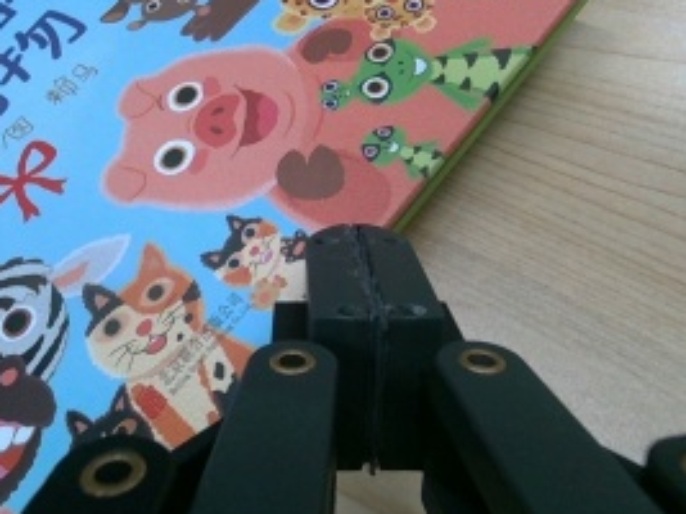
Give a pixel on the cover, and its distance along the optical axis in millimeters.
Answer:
(83,124), 176 millimeters

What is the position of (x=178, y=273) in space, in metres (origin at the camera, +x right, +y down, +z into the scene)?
(-0.044, 0.004, 0.147)

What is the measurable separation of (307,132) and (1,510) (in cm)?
12.2

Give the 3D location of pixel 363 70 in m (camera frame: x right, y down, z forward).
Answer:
(0.006, -0.056, 0.166)

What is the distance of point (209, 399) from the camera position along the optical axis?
0.12 m

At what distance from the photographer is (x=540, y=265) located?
0.500 feet

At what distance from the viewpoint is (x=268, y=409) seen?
0.06 meters

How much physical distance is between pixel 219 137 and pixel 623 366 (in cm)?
12.3

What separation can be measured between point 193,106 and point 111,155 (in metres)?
0.03

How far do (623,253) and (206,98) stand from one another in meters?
0.13

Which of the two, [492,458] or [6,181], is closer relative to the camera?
[492,458]

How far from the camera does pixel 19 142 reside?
0.18 metres

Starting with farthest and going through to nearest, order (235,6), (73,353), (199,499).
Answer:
(235,6)
(73,353)
(199,499)

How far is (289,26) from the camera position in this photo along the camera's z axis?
0.589 ft

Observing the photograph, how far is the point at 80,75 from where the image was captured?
0.611 feet

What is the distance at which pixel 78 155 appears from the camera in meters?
0.17

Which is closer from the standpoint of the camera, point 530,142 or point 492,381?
point 492,381

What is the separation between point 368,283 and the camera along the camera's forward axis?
83 mm
